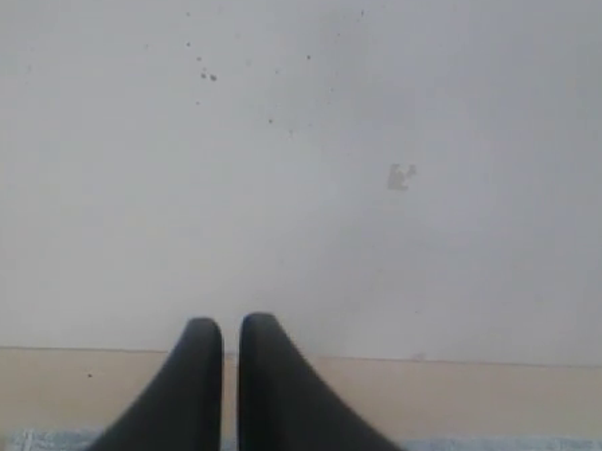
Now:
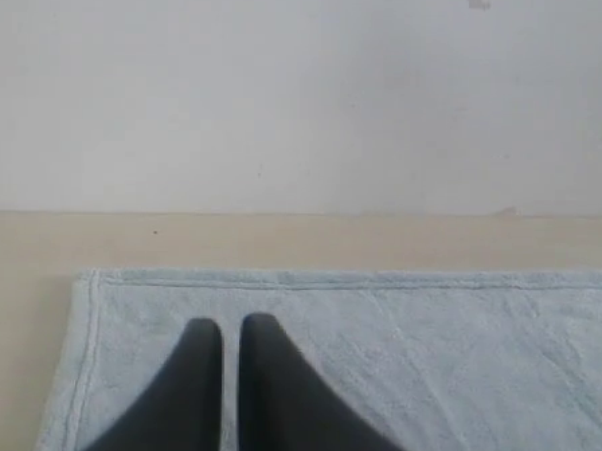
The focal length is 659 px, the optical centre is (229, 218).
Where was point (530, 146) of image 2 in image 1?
[439, 304]
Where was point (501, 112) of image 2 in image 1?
[415, 274]
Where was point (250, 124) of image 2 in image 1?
[187, 274]
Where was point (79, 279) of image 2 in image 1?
[12, 439]
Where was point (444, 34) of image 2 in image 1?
[366, 208]
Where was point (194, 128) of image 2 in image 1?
[133, 276]
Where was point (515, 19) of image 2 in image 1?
[429, 200]
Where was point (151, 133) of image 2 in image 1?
[92, 279]
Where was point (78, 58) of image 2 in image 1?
[27, 212]
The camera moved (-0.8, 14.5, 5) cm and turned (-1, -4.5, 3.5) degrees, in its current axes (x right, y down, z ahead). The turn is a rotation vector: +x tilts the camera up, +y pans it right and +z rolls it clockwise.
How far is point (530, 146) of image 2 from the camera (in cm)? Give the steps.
In image 1: (439, 304)
Lens distortion: small
With the camera's turn undone = (439, 304) rotated by (1, 4.5, -3.5) degrees = (502, 280)
Shift in y = 280 - 146 = 134 px
Pixels from centre = 280 - 218 = 62 px
Depth = (focal length * move down - pixels from centre * move ahead) / shift = (659 * 14.5 - 62 * 5) / 134 = (9555.5 - 310) / 134 = 9245.5 / 134 = 69.0 cm
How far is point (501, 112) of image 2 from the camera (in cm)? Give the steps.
In image 1: (415, 274)
Lens distortion: small
With the camera's turn undone = (415, 274) rotated by (1, 4.5, -3.5) degrees = (475, 250)
Shift in y = 250 - 112 = 138 px
Pixels from centre = 250 - 218 = 32 px
Depth = (focal length * move down - pixels from centre * move ahead) / shift = (659 * 14.5 - 32 * 5) / 138 = (9555.5 - 160) / 138 = 9395.5 / 138 = 68.1 cm
